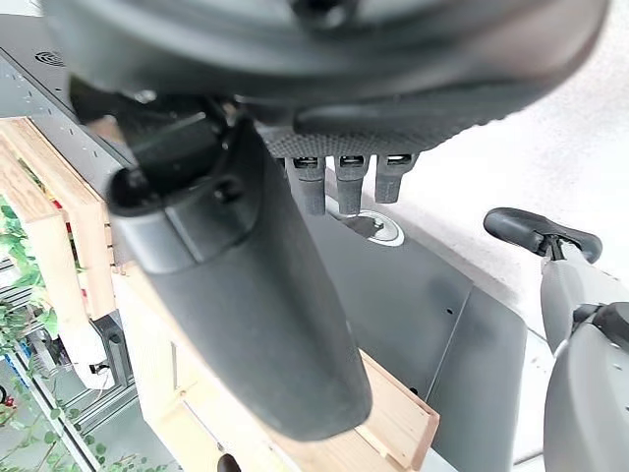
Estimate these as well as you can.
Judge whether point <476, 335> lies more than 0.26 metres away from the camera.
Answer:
Yep.
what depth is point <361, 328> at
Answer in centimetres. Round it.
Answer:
41 centimetres.
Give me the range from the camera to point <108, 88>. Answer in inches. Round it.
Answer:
2 inches.
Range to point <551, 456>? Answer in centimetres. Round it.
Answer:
22 centimetres.
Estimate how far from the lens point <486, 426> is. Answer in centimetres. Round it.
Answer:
39 centimetres.
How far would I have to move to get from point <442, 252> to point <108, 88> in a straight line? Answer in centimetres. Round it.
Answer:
68 centimetres.
